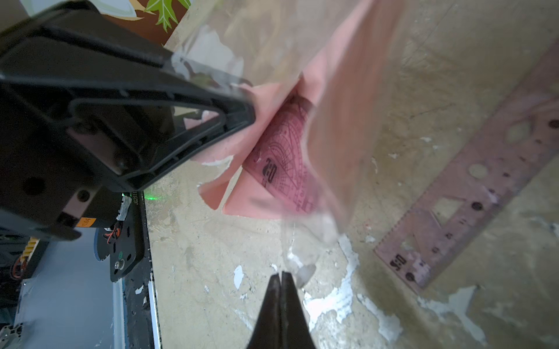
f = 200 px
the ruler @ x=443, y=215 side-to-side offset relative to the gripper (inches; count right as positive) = 4
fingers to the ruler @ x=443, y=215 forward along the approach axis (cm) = 3
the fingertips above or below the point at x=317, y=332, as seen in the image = above
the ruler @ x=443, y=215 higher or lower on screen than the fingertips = higher
